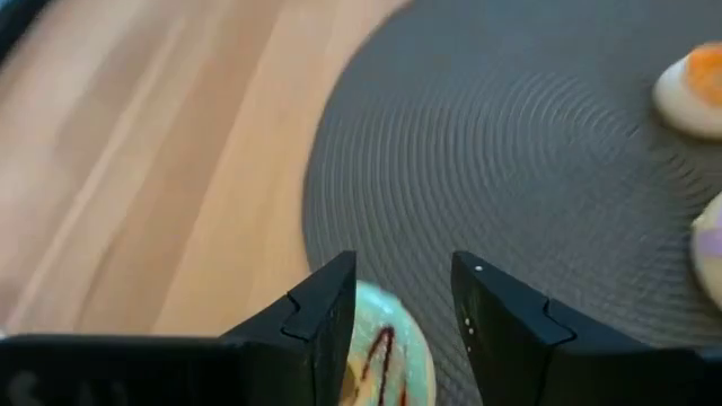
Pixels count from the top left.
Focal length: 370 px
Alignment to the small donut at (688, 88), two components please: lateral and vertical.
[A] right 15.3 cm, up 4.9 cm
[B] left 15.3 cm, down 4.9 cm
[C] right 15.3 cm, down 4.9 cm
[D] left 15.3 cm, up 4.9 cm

[A]

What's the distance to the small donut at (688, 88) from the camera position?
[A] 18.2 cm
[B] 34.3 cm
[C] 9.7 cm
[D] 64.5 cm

[A]

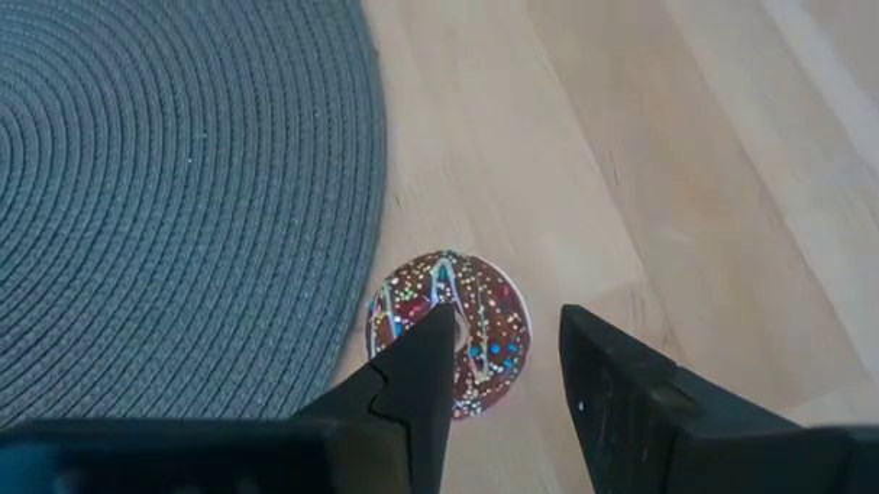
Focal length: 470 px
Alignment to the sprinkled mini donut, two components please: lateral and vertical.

Left 0.5 cm, up 0.1 cm

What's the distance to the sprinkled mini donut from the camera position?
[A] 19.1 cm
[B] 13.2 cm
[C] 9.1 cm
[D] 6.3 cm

[B]

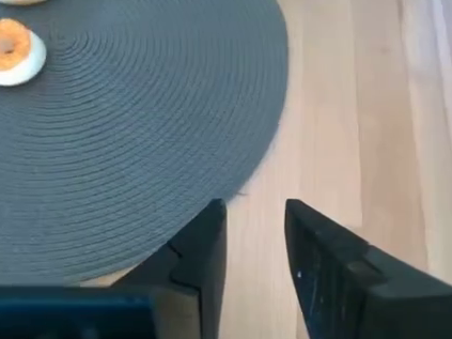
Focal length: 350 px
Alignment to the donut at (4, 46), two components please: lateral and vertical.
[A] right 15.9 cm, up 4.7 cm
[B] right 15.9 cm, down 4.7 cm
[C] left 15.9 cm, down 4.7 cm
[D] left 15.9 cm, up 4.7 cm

[D]

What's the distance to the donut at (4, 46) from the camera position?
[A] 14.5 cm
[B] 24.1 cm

[B]

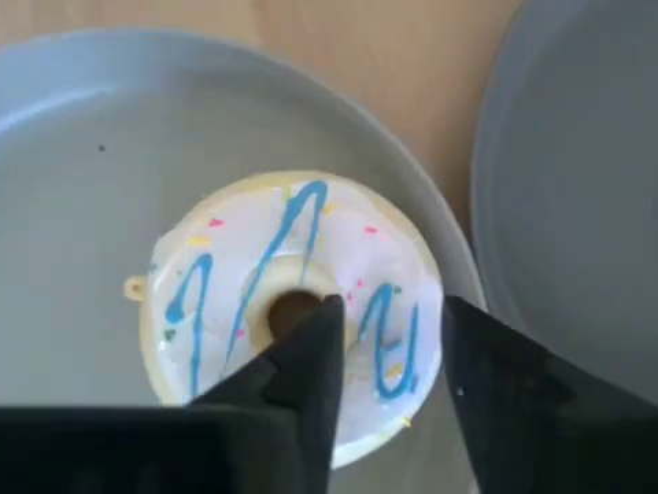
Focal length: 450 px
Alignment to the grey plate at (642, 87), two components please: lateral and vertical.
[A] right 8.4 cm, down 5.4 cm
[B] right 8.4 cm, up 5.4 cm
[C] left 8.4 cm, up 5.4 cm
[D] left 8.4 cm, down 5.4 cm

[B]

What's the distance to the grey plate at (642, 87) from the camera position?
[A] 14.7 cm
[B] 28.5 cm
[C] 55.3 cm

[A]

